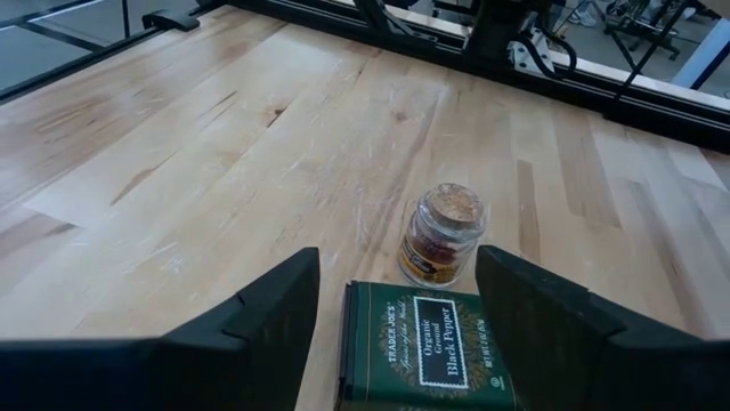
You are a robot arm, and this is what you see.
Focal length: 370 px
Centering the tool tip on the dark green box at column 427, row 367 calls for a sideways translation of 17 mm to the right.
Centering the tool tip on the small jar calls for a sideways translation of 34 mm to the right.
In the gripper frame, the vertical correction needed to align with the dark green box is 67 mm down.
The forward distance from the fingertips along the gripper's axis to the dark green box is 29 mm.
